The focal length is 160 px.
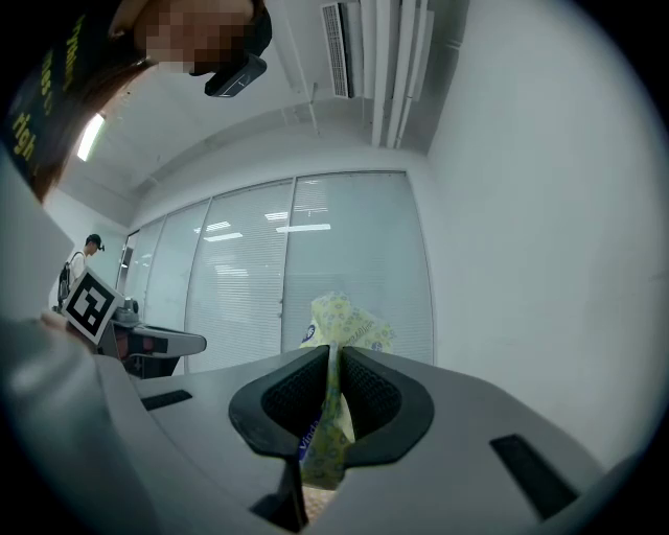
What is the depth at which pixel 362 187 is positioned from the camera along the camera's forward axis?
130.3 cm

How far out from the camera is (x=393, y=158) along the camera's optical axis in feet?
4.480

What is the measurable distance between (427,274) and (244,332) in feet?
4.750

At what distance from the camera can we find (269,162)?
1.540 meters

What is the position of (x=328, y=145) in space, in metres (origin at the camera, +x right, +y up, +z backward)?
(-0.071, 1.365, -1.507)

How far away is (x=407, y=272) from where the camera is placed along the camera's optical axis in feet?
3.493

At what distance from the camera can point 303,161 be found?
1.473 meters

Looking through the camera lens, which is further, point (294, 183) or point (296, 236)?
point (294, 183)

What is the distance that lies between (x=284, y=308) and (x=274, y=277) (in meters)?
0.257

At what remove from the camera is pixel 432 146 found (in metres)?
1.205

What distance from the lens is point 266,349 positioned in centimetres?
103.7

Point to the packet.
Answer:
(344, 326)

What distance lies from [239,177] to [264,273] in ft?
4.247

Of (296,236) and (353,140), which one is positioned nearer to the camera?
(296,236)

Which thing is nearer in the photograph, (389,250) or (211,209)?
(389,250)

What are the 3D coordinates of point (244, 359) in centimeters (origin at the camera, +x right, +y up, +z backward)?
(-71.0, -72.0, -103.0)

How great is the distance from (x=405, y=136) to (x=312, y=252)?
1775mm

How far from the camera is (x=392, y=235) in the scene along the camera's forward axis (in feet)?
3.774
